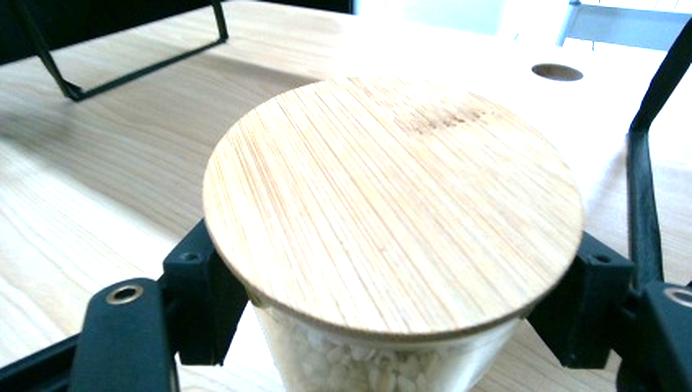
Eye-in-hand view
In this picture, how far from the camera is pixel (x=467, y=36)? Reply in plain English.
The camera sees pixel (x=467, y=36) at a depth of 46.2 cm.
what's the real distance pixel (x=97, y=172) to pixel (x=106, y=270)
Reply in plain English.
Going straight from pixel (x=97, y=172) to pixel (x=106, y=270) covers 10.0 cm.
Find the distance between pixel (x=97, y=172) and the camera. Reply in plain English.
Relative to the camera, pixel (x=97, y=172) sits at a depth of 25.1 cm.
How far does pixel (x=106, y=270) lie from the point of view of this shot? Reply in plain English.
The photo places pixel (x=106, y=270) at a depth of 18.5 cm.
